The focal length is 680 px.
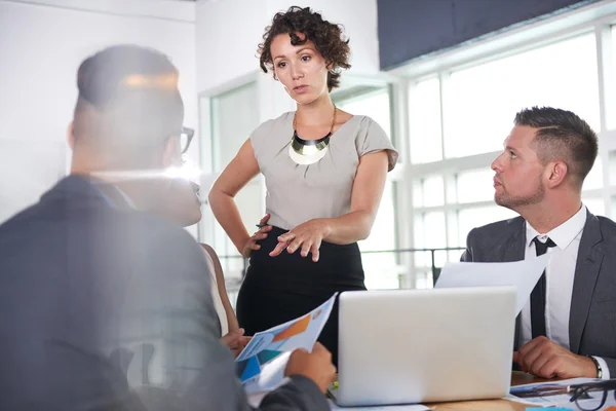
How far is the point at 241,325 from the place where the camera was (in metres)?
1.95

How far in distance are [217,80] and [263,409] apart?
1.12 feet

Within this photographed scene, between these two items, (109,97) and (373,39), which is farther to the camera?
(373,39)

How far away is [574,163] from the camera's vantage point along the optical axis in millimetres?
1886

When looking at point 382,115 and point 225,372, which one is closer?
point 225,372

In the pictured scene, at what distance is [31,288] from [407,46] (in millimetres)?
4851

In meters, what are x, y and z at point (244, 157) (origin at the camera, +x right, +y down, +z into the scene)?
(-0.19, -0.14, 2.05)

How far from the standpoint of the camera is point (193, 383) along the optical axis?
0.57m

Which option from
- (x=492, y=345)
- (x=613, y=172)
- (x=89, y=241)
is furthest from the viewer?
(x=613, y=172)

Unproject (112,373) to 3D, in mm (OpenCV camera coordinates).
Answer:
(-158, 135, 552)

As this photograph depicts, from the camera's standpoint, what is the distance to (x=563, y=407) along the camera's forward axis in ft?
3.56

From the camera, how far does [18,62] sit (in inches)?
23.5

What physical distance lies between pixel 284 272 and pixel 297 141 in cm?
38

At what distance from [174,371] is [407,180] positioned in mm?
5109

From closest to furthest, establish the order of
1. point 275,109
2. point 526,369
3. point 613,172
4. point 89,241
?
point 89,241, point 526,369, point 613,172, point 275,109

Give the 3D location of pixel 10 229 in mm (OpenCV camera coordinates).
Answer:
(-235, 19, 542)

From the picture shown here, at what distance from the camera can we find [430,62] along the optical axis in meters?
5.08

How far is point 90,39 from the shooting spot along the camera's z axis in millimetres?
601

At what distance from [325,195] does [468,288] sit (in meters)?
0.82

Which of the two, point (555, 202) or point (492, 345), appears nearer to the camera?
point (492, 345)

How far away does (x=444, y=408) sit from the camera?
1124mm

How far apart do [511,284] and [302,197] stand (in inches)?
30.1

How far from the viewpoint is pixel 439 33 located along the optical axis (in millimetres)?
4844
